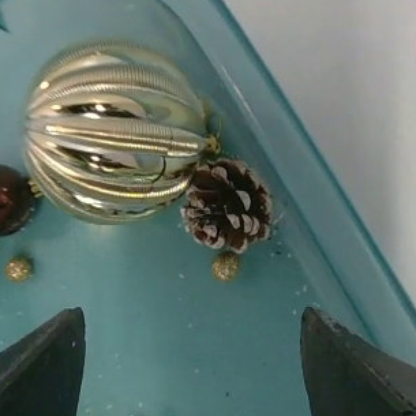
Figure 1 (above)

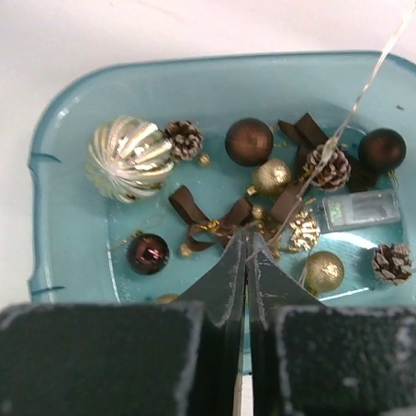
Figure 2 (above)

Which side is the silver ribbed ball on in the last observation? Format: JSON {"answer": "left"}
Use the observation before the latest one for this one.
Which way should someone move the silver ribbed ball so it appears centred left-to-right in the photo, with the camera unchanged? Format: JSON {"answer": "right"}
